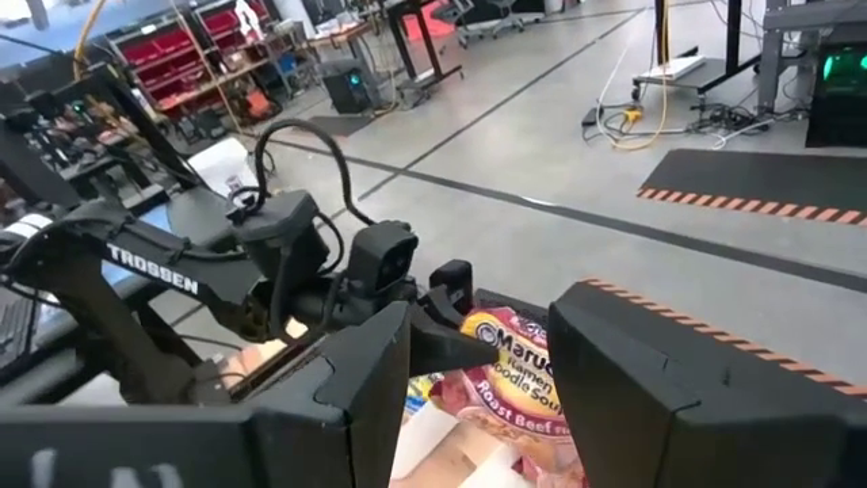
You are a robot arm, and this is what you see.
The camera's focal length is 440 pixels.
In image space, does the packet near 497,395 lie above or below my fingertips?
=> below
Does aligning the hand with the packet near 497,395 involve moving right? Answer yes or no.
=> yes
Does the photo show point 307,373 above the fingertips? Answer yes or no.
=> no
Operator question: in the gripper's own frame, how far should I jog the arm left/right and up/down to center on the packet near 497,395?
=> 3.3 cm to the right, 16.1 cm down
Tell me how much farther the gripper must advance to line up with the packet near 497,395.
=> roughly 16.8 cm
